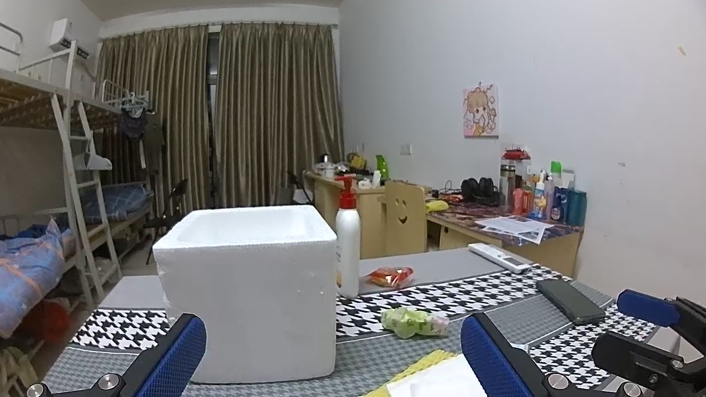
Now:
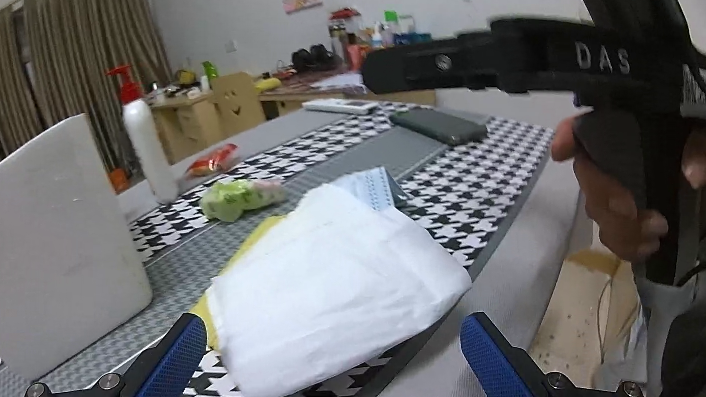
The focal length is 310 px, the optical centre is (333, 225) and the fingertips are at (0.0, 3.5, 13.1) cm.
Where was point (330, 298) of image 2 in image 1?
out of view
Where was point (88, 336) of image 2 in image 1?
[271, 376]
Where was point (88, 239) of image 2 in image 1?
[315, 321]
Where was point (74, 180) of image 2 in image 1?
[323, 280]
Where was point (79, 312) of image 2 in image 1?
[276, 360]
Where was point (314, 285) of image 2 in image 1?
out of view
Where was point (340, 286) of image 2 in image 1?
out of view
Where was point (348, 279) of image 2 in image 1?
out of view
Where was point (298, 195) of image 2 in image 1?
[455, 335]
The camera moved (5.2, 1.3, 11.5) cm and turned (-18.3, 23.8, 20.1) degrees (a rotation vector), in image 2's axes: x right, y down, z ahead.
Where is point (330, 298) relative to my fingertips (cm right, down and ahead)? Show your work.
In image 1: out of view, so can't triangulate
Depth ≈ 12.4 cm
Right of the camera = (x − centre x) × depth ÷ focal length = (330 − 333) × 12.4 ÷ 310 = -0.1 cm
Down from the camera = (y − centre y) × depth ÷ focal length = (298 − 225) × 12.4 ÷ 310 = 2.9 cm
From the fingertips = (right, down, depth) − fingertips = (-0.1, 2.9, 12.4) − (0.0, 3.5, 13.1) = (-0.1, -0.6, -0.7) cm
Between the fingers? yes
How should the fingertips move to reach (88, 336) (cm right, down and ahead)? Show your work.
In image 1: (271, 376)
Lens distortion: too large to triangulate
Depth ≈ 17.9 cm
Right of the camera ≈ -19.7 cm
Down from the camera ≈ 8.9 cm
From the fingertips = (right, down, depth) − fingertips = (-19.7, 8.9, 17.9) − (0.0, 3.5, 13.1) = (-19.7, 5.4, 4.8) cm
Between the fingers? no
